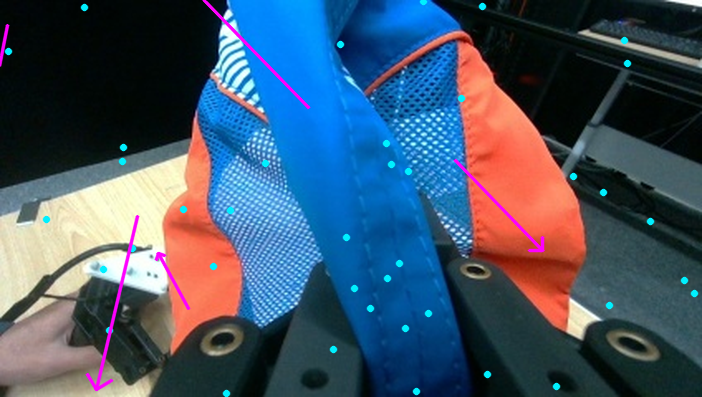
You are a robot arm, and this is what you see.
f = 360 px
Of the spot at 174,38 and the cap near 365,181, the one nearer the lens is the cap near 365,181.
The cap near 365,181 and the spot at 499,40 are 2.18 meters apart.
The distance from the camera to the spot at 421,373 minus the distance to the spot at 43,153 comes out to -1.37 meters.
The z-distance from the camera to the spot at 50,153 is 1.45 meters.
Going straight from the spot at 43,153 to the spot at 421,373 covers 1.86 meters.
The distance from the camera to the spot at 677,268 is 1.41 meters.
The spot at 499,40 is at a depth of 1.91 meters.
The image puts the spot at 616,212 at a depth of 1.65 meters.
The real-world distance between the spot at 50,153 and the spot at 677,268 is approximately 2.55 meters.
